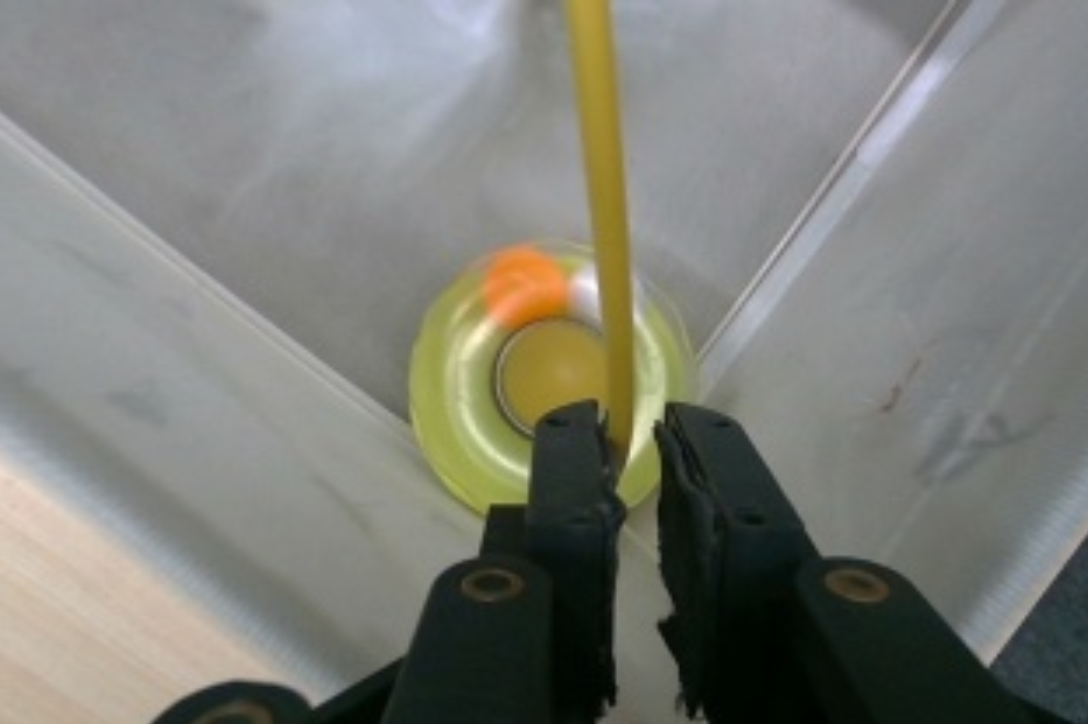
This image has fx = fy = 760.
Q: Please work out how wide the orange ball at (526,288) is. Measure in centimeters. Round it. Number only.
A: 2
